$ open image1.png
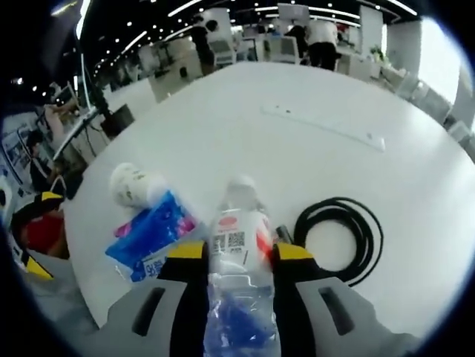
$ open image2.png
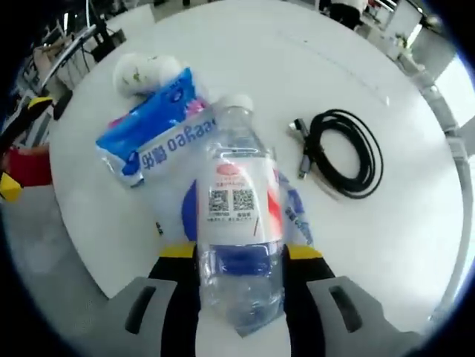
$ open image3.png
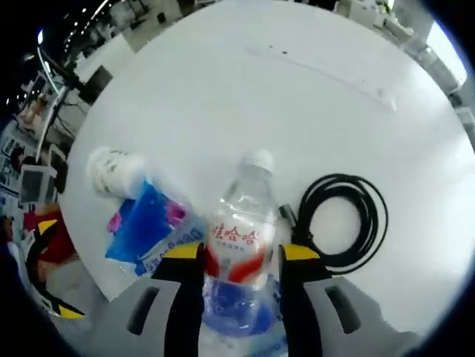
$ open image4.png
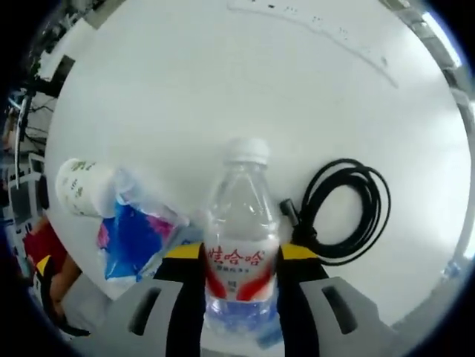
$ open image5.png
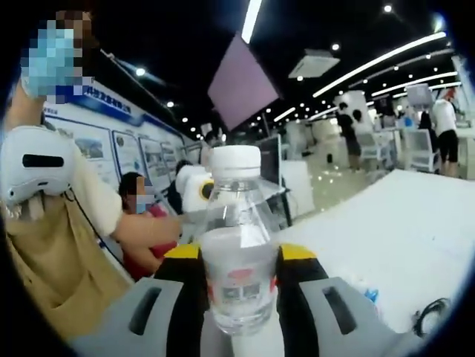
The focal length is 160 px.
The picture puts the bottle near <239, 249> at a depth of 8cm.
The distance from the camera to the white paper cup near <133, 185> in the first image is 17cm.
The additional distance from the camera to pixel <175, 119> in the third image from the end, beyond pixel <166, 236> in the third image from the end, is 6cm.
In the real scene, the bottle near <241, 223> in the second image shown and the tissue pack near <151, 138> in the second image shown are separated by 13cm, point to point.
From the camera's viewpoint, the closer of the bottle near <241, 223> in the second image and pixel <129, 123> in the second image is the bottle near <241, 223> in the second image.
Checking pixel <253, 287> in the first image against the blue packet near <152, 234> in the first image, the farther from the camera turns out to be the blue packet near <152, 234> in the first image.
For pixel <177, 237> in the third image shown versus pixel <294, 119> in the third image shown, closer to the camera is pixel <177, 237> in the third image shown.
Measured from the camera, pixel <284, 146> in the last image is 504cm away.
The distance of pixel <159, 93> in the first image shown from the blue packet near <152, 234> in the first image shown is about 407cm.
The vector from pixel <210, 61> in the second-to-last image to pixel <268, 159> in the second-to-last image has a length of 12cm.
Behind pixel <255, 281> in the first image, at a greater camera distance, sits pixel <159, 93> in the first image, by 305cm.
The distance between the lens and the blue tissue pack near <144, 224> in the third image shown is 15cm.
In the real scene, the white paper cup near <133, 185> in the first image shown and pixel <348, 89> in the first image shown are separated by 69cm, point to point.
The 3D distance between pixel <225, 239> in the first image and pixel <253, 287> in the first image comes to 3cm.
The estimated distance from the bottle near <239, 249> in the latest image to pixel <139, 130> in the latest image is 291cm.
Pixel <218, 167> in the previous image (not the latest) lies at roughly 14cm from the camera.
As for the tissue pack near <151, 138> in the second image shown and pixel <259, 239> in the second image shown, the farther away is the tissue pack near <151, 138> in the second image shown.
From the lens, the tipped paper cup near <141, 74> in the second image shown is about 13cm away.
